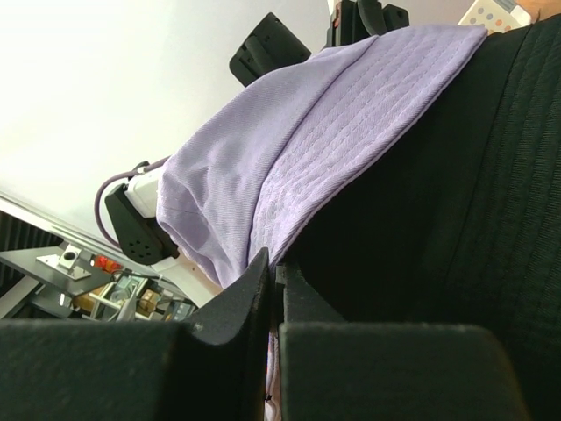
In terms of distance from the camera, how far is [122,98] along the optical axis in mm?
825

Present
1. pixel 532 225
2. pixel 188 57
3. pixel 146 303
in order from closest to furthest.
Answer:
pixel 532 225
pixel 188 57
pixel 146 303

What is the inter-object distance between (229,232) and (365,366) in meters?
0.133

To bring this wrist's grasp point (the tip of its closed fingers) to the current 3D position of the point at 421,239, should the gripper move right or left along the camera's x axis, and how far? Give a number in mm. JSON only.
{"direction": "right", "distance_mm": 54}

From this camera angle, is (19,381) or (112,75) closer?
(19,381)

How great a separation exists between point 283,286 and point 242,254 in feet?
0.181

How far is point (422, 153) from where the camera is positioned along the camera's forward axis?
14.4 cm

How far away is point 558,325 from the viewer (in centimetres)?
10.3

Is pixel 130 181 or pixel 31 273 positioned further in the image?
pixel 31 273

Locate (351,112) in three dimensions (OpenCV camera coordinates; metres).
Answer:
(0.029, -0.040, 0.153)

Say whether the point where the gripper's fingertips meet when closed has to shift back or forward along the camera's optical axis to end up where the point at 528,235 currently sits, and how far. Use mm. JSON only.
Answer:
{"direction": "back", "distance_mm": 36}

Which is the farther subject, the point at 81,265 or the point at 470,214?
the point at 81,265

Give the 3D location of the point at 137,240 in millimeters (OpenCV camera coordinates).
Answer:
(-200, 42, 533)

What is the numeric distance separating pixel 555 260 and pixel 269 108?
126mm

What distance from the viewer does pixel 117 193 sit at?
493 mm

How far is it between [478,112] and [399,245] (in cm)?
5.7

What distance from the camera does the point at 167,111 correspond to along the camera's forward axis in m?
0.830

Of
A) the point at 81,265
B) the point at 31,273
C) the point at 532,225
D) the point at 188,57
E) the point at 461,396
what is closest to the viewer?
the point at 461,396

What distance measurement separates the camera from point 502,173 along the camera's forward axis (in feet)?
0.406

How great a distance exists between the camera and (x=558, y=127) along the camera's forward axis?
4.47 inches

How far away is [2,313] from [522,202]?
5.061 meters

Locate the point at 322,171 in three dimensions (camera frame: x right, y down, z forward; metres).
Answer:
(0.016, -0.015, 0.142)

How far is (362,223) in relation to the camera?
149mm

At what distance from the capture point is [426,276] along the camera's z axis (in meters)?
0.135

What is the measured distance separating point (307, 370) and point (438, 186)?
123 millimetres

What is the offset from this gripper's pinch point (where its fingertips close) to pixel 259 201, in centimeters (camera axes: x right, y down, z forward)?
(-0.8, -2.2, 0.6)

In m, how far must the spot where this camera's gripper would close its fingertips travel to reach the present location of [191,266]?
0.460
